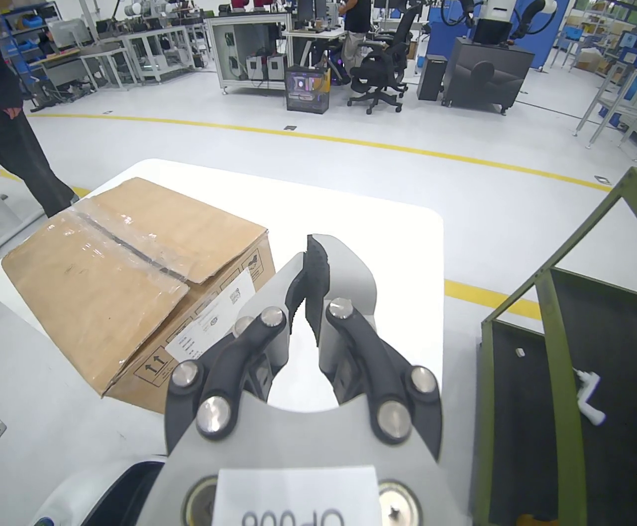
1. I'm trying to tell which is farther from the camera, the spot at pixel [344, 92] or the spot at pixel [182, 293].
The spot at pixel [344, 92].
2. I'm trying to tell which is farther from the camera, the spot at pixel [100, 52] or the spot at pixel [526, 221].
The spot at pixel [100, 52].
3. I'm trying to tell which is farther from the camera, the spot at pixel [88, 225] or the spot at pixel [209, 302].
The spot at pixel [88, 225].
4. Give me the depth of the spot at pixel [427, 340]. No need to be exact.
0.38 m.
